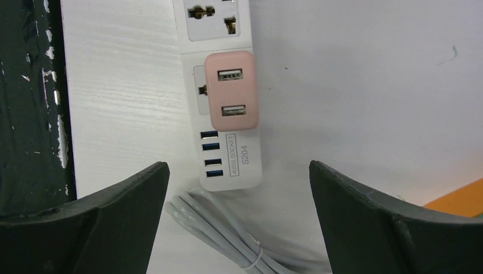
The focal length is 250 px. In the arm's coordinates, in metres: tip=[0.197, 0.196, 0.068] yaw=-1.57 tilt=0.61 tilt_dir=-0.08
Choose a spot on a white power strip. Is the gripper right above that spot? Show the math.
White power strip: pixel (213, 25)
Going straight down, the gripper lands at: (235, 147)
Error right in the picture: about -0.014 m
Error up in the picture: about 0.083 m
Picture right, in the arm's axes = (cos(yaw), sin(yaw)) = (cos(-1.57), sin(-1.57)) = (0.001, -1.000)
Picture up, in the arm's axes = (-sin(yaw), cos(yaw)) = (1.000, 0.001)
Move = error right * picture right + error up * picture up = -0.014 * (0.001, -1.000) + 0.083 * (1.000, 0.001) = (0.083, 0.014) m
Goal = tip + move = (0.197, 0.196) + (0.083, 0.014) = (0.280, 0.210) m
Length of the move = sqrt(0.083^2 + 0.014^2) = 0.084 m
Lined up (within 0.02 m)? 0.084 >= 0.02, so no
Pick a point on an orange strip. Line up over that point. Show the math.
Orange strip: pixel (462, 202)
Going straight down, the gripper lands at: (235, 147)
Error right in the picture: about 0.205 m
Error up in the picture: about -0.061 m
Picture right, in the arm's axes = (cos(yaw), sin(yaw)) = (cos(-1.57), sin(-1.57)) = (0.001, -1.000)
Picture up, in the arm's axes = (-sin(yaw), cos(yaw)) = (1.000, 0.001)
Move = error right * picture right + error up * picture up = 0.205 * (0.001, -1.000) + (-0.061) * (1.000, 0.001) = (-0.061, -0.205) m
Goal = tip + move = (0.197, 0.196) + (-0.061, -0.205) = (0.136, -0.009) m
Length of the move = sqrt((-0.061)^2 + (-0.205)^2) = 0.214 m
Lined up to begin with (within 0.02 m)? 0.214 >= 0.02, so no
